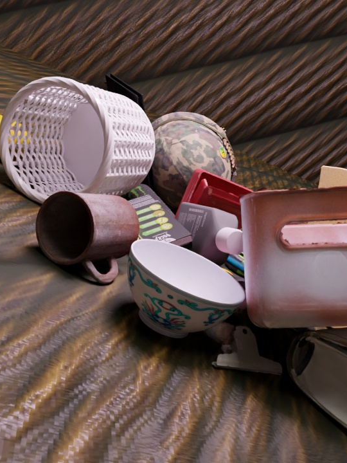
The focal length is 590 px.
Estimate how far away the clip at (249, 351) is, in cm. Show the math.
Edges: (213, 362), (282, 370)
True size ≈ 8.2 cm
Size in the image = √((282 - 213)² + (370 - 362)²) = 69 px
Depth = focal length · true size / size in the image = 590 · 8.2 / 69 = 70.1 cm
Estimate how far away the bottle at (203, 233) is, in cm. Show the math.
Edges: (180, 204), (238, 227)
True size ≈ 9.6 cm
Size in the image = √((238 - 180)² + (227 - 204)²) = 62 px
Depth = focal length · true size / size in the image = 590 · 9.6 / 62 = 91.4 cm
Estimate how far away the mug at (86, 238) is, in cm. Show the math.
Edges: (35, 234), (139, 234)
True size ≈ 13.2 cm
Size in the image = 139 - 35 = 104 px
Depth = focal length · true size / size in the image = 590 · 13.2 / 104 = 74.9 cm
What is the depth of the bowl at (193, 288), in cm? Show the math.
Edges: (129, 289), (243, 290)
True size ≈ 13.4 cm
Size in the image = √((243 - 129)² + (290 - 289)²) = 114 px
Depth = focal length · true size / size in the image = 590 · 13.4 / 114 = 69.4 cm
